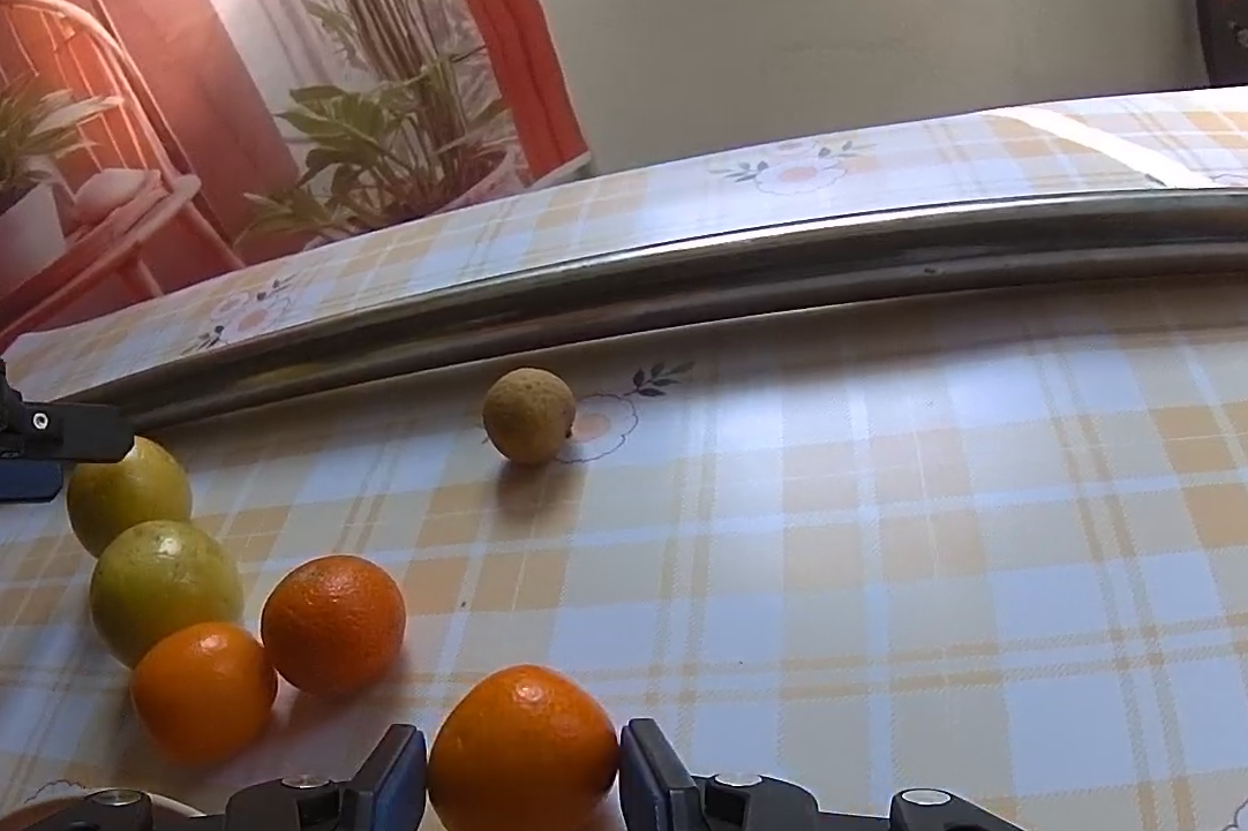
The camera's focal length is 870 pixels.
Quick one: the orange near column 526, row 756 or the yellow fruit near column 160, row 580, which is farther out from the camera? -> yellow fruit
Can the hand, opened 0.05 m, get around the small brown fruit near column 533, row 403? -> Yes.
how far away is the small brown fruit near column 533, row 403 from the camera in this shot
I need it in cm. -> 24.2
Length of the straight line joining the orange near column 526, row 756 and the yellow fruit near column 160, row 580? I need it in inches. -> 5.6
